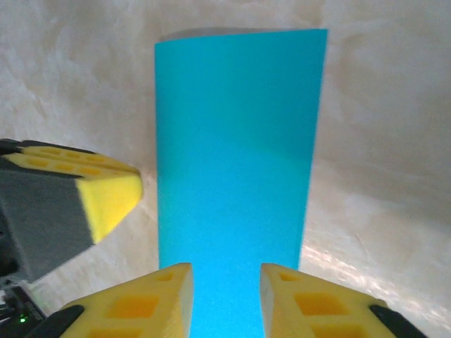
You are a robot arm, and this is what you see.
Query: how do i move the hand so it points straight at the teal paper sheet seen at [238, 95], left/right and up/down
(in centimetres) Just the number. Use signs: + is right and up.
Result: (0.6, 4.6)
Query: The teal paper sheet — how far ahead of the fingertips along the approach axis (centimetres)? Just the number.
Result: 7.4
